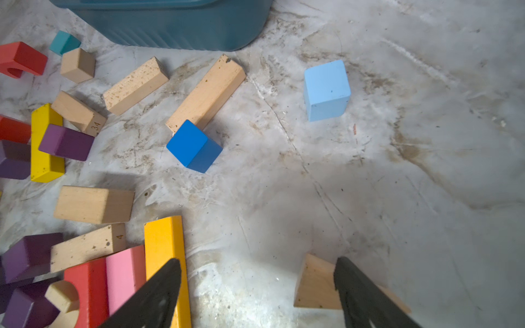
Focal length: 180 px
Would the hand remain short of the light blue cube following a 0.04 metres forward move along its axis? Yes.
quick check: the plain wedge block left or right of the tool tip Right.
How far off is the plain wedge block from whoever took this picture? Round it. 0.11 metres.
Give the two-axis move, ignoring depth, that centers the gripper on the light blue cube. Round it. Right: 0.05 metres, then up: 0.07 metres.
